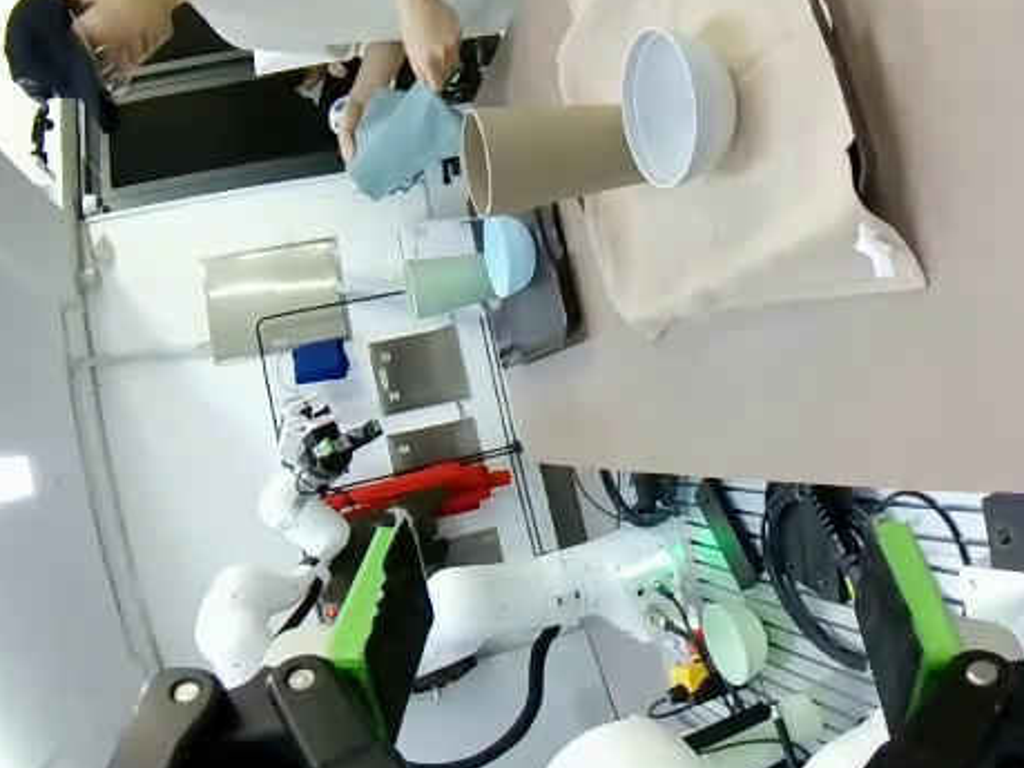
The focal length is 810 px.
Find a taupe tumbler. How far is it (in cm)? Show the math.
Location: (527, 155)
Edge pixels: (546, 106), (556, 200)
Apparent size = √((556 − 546)² + (200 − 106)²) = 95 px
Actual size ≈ 7.7 cm
Distance from the camera = focal length × actual size / apparent size = 810 × 7.7 / 95 = 65.7 cm
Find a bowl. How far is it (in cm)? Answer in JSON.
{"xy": [509, 244], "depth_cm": 101.5}
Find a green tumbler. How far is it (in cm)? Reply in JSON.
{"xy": [445, 284], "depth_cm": 112.2}
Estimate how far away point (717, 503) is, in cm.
101.9
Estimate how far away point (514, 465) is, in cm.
466.1
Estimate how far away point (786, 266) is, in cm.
51.3
